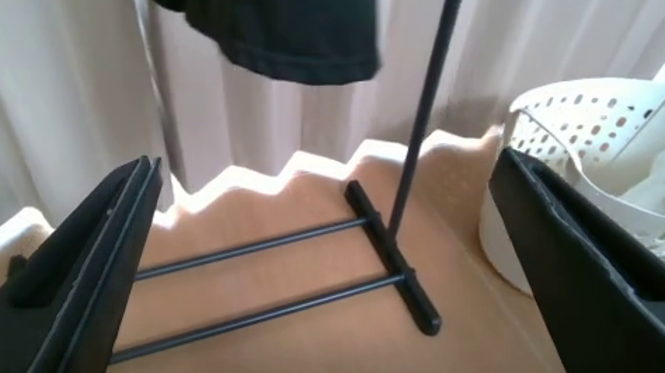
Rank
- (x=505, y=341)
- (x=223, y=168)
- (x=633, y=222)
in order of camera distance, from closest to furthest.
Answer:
1. (x=633, y=222)
2. (x=505, y=341)
3. (x=223, y=168)

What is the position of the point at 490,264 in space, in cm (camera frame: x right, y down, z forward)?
(34.2, 17.0, 103.6)

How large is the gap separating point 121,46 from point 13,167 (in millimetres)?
338

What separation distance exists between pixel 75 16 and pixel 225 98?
32.5 cm

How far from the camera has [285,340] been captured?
0.864 metres

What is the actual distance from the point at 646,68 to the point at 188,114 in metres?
1.265

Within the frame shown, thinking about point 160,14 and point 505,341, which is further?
point 505,341

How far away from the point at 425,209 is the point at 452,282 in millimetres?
212

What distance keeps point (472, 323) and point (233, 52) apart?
0.786 metres

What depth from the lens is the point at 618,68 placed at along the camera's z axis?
1325 millimetres

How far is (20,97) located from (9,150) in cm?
12.9

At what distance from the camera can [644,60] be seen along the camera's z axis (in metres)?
1.338

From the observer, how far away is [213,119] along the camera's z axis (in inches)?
38.03

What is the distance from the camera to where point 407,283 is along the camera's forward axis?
944 mm

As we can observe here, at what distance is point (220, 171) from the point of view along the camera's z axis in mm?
1087

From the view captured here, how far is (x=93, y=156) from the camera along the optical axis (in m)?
0.894

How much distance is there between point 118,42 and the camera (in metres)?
0.760

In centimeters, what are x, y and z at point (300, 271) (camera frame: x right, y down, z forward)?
(-7.0, 18.1, 98.0)

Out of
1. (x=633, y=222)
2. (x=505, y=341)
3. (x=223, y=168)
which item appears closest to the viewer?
(x=633, y=222)

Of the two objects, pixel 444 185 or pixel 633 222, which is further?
pixel 444 185

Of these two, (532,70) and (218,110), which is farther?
(532,70)

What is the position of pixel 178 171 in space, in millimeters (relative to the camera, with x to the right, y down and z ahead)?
(-345, -34, 1002)

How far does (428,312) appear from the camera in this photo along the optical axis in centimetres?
89.8
